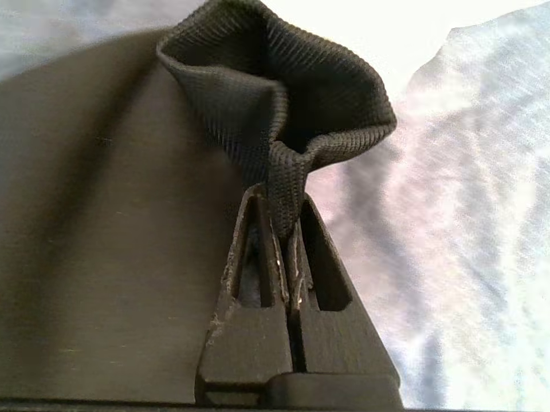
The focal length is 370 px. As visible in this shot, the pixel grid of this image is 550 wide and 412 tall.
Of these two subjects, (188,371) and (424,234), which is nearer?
(188,371)

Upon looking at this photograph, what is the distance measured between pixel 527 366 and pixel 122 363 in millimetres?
211

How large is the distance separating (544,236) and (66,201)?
9.89 inches

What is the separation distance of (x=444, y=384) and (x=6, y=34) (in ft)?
0.876

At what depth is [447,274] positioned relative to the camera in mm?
199

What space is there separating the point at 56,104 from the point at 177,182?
2.25 inches

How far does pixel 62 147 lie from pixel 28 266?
0.048m

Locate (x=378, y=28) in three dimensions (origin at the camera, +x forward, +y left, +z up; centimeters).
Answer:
(19.7, -5.4, 9.3)

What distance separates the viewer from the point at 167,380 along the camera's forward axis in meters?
0.144

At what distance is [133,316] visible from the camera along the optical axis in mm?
144

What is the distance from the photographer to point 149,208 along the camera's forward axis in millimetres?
154

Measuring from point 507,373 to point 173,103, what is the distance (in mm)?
222

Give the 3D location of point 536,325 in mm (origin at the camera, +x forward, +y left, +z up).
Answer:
(214, -144, -66)

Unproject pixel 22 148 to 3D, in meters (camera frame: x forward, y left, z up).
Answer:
(0.133, 0.098, 0.022)

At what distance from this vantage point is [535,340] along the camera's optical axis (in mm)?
213

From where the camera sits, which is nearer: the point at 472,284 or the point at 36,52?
the point at 36,52

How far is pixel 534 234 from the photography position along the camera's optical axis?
0.719 ft

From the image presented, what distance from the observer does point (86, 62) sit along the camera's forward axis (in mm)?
144

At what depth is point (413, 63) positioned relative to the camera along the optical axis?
0.204 meters

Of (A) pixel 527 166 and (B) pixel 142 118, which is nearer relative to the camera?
(B) pixel 142 118

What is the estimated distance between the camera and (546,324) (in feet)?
0.708
